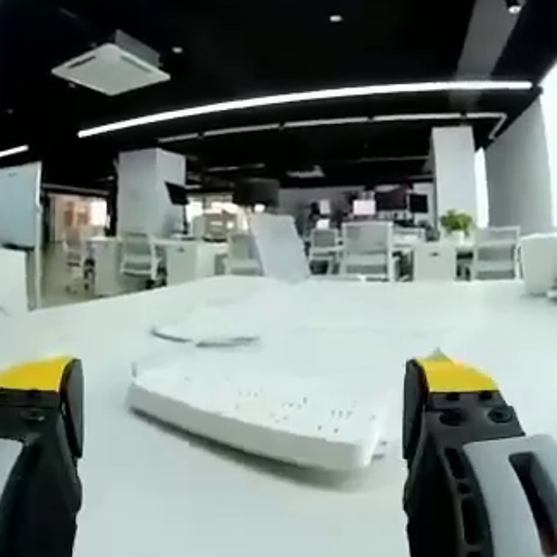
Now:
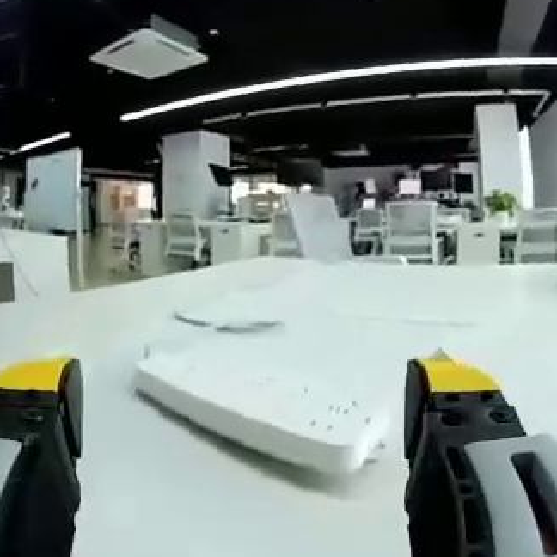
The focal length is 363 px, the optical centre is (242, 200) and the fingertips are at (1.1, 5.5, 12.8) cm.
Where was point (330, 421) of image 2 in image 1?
[335, 422]
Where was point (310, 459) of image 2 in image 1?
[316, 459]
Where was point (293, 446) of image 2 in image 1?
[297, 447]
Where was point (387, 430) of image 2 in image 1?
[386, 431]
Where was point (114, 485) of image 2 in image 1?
[111, 493]
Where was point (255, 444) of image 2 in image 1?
[256, 448]
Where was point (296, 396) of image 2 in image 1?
[298, 402]
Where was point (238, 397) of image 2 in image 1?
[235, 405]
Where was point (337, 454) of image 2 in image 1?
[348, 451]
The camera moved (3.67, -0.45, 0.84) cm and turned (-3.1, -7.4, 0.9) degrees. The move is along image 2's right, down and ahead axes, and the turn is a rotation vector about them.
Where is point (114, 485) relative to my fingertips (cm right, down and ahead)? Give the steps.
In image 1: (111, 493)
Lens distortion: too large to triangulate
Estimated depth: about 16.6 cm
Right of the camera: about -8.1 cm
Down from the camera: about 18.2 cm
From the fingertips = (right, down, depth) - fingertips = (-8.1, 18.2, 16.6) - (1.1, 5.5, 12.8) = (-9.2, 12.7, 3.8) cm
Is that point where the fingertips would close? no
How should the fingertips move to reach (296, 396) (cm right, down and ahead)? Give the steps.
In image 1: (298, 402)
Lens distortion: significant, but it mostly cancels in the depth
With the camera's turn undone = (298, 402) rotated by (3.1, 7.4, -0.9) degrees = (348, 381)
Parallax in x = 348 - 296 = 52 px
Pixels from centre = 348 - 242 = 106 px
Depth = (focal length * move right - pixels from centre * move ahead) / parallax = (363 * 3.67 - 106 * 0.84) / 52 = (1332.21 - 89.04) / 52 = 1243.17 / 52 = 23.9 cm
Right of the camera: about 4.0 cm
Down from the camera: about 14.6 cm
From the fingertips = (right, down, depth) - fingertips = (4.0, 14.6, 23.9) - (1.1, 5.5, 12.8) = (2.9, 9.1, 11.1) cm
Is that point where the fingertips would close? no
